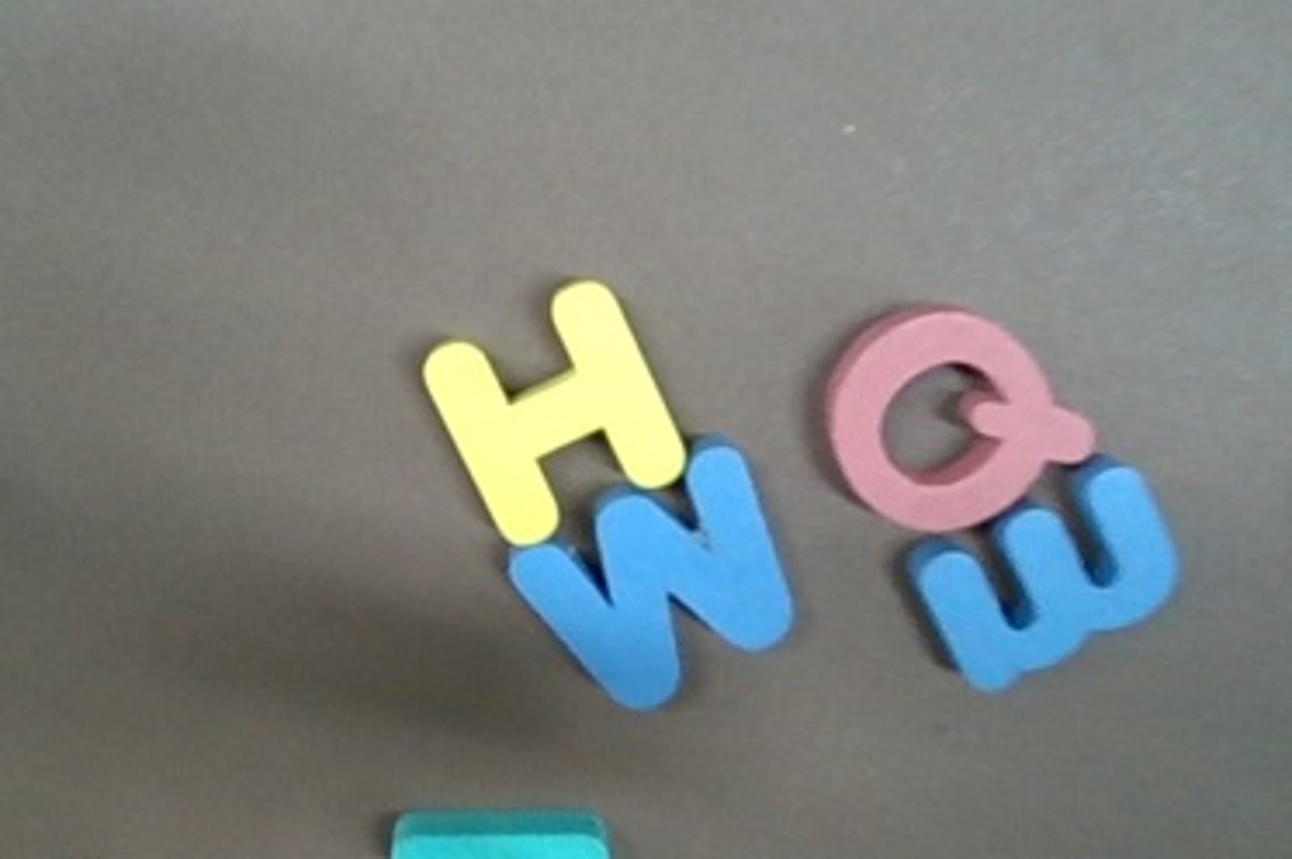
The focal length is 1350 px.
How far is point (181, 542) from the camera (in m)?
0.20
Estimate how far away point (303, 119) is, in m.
0.19
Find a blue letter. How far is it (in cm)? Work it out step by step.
Pixel: (1072, 600)
Endpoints: (938, 628), (1162, 519)
Apparent span = sqrt((1162 - 938)**2 + (628 - 519)**2) = 249 px
Real span ~ 3.7 cm
Distance from the camera = focal length * real span / apparent span = 1350 * 3.7 / 249 = 20.1 cm
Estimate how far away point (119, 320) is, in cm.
19.5
